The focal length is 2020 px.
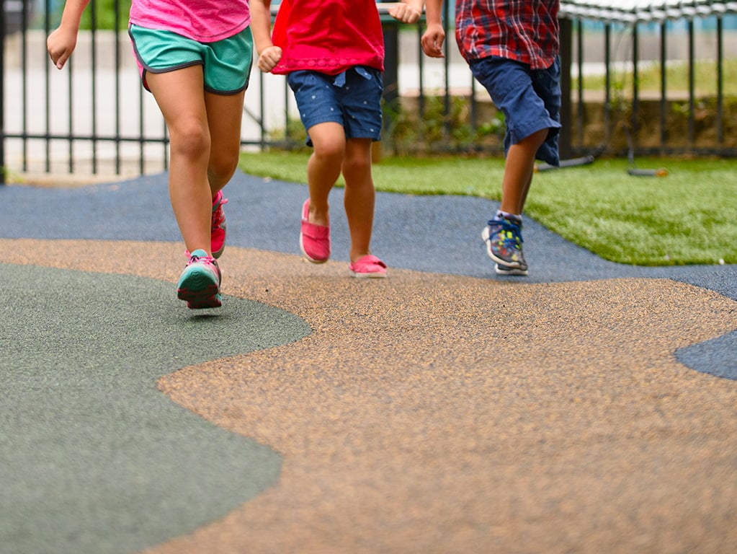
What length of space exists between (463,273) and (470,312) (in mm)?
2243

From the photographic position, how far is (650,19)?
14672mm

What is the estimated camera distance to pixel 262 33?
696 centimetres

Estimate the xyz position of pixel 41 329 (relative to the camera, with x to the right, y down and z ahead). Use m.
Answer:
(-0.93, 0.15, 5.74)

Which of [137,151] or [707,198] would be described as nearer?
[707,198]

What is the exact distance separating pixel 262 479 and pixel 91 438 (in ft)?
1.71

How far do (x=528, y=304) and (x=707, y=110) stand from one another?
10.7 m

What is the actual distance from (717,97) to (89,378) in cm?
1210

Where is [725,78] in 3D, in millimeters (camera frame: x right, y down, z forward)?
(3641, -2015, 20547)

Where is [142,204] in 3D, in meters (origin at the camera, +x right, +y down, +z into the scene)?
(-1.44, -0.46, 12.86)

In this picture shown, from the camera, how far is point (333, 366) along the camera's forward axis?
4887mm

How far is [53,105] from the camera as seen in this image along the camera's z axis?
3152cm

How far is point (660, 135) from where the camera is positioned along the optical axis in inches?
671

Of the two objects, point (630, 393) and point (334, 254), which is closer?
point (630, 393)

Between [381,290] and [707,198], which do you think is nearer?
[381,290]

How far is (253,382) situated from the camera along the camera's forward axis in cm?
460

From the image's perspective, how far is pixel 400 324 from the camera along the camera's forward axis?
5.87 meters

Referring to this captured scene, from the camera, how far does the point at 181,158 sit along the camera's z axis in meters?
6.18

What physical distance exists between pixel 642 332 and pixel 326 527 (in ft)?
8.67

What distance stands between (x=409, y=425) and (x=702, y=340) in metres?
1.59

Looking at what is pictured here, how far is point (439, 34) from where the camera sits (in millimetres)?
7566

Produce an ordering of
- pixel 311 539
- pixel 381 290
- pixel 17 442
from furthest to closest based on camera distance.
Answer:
pixel 381 290 > pixel 17 442 > pixel 311 539

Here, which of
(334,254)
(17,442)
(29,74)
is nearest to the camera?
(17,442)
